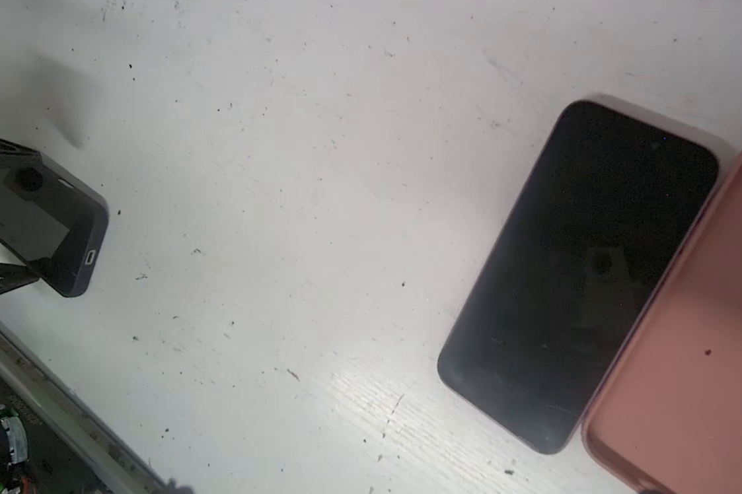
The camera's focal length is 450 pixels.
**Looking at this picture, how long is the black phone?
Options: 14.7 cm | 37.9 cm | 23.6 cm | 9.2 cm**
14.7 cm

**What's the range from the camera to the black case?
Options: 127.2 cm | 17.7 cm | 65.9 cm | 34.1 cm**
34.1 cm

**Please tell me the depth of the black phone as seen from the camera.
Options: 58.8 cm | 29.3 cm | 41.5 cm | 20.7 cm**
20.7 cm

**Based on this photo, what's the distance between the black phone near x=577, y=277 and the table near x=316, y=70?
Options: 19.1 cm | 9.7 cm**
19.1 cm

